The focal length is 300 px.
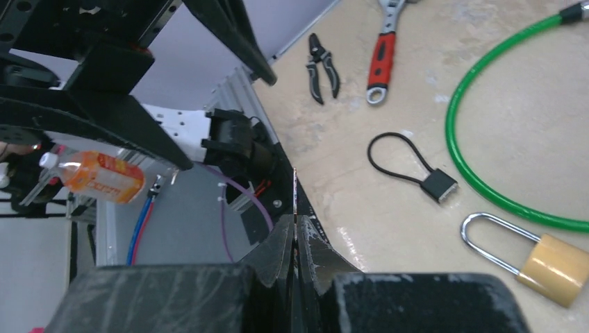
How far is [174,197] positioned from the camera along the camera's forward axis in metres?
0.677

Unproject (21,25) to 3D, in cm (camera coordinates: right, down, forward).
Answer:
(-14.5, -7.6, 15.5)

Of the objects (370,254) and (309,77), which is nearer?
(370,254)

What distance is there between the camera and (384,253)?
15.63 inches

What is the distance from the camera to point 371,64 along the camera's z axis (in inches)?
19.58

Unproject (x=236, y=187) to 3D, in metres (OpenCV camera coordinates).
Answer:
(-0.113, 0.030, 0.536)

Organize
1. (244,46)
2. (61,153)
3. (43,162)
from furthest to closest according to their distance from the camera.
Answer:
(61,153) > (43,162) > (244,46)

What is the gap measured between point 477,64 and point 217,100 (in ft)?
1.772

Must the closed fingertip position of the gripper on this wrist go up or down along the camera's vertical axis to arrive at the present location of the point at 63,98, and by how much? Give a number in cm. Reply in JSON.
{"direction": "up", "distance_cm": 7.0}

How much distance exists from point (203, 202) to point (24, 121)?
453 millimetres

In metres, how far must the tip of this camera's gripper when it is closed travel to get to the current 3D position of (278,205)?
0.361

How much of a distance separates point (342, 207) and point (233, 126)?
201 mm

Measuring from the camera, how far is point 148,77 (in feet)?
2.117

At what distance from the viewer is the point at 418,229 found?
384 millimetres

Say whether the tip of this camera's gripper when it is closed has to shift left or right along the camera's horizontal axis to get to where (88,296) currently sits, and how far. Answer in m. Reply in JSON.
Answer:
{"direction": "left", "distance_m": 0.020}

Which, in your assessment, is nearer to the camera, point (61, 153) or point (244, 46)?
point (244, 46)

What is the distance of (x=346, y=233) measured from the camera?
43.6cm

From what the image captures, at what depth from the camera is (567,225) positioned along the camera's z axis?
30.1cm

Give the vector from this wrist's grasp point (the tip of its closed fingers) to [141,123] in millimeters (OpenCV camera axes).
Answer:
(-115, -61, 72)

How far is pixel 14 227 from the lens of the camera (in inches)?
89.81

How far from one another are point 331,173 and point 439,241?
0.186 m

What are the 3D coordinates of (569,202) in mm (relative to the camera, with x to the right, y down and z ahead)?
(282, 33, 312)

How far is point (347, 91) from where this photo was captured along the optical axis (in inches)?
20.55

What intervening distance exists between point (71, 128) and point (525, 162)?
0.434 metres

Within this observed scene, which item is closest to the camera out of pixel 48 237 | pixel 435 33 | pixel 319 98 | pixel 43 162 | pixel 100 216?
pixel 435 33

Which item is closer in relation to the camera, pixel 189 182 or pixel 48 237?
pixel 189 182

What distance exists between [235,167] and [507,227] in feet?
1.179
